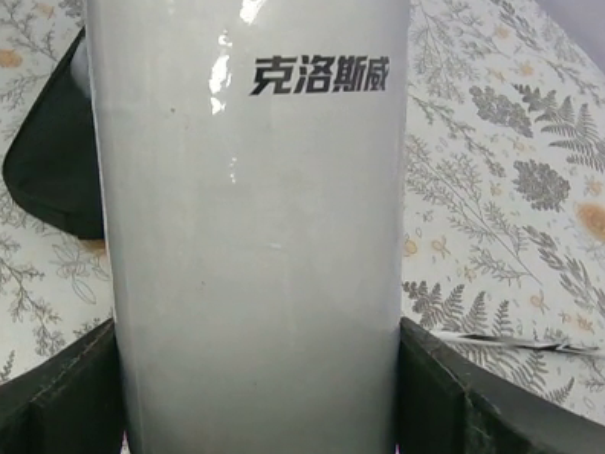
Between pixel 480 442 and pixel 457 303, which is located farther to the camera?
pixel 457 303

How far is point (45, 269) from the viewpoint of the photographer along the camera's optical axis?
369 mm

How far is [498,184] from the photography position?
1.776 ft

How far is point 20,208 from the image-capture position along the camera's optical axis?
38.6 cm

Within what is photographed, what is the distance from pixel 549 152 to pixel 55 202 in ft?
1.480

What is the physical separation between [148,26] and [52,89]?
390 millimetres

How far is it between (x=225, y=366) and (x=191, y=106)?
0.140 feet

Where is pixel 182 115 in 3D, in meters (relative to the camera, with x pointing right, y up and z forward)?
(-0.018, 0.017, 0.089)

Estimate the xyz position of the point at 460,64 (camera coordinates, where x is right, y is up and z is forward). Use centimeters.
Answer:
(16.0, 16.4, 62.8)

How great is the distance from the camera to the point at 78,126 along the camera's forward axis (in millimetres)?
421

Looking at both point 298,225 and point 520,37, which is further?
point 520,37

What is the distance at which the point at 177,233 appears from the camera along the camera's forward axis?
0.094 m

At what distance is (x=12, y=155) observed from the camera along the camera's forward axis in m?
0.384

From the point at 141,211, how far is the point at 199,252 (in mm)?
12

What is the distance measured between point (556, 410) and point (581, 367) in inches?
16.08

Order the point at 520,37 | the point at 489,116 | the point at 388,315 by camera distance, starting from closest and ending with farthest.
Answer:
the point at 388,315, the point at 489,116, the point at 520,37

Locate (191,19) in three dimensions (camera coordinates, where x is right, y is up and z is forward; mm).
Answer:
(-16, 30, 86)

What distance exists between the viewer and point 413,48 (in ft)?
2.033

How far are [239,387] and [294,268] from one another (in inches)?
0.90

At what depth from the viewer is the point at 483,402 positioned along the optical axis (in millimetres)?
92

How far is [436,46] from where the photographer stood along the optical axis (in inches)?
24.90

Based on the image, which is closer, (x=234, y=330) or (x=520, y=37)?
(x=234, y=330)

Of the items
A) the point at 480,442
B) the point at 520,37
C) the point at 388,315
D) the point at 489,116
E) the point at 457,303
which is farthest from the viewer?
the point at 520,37
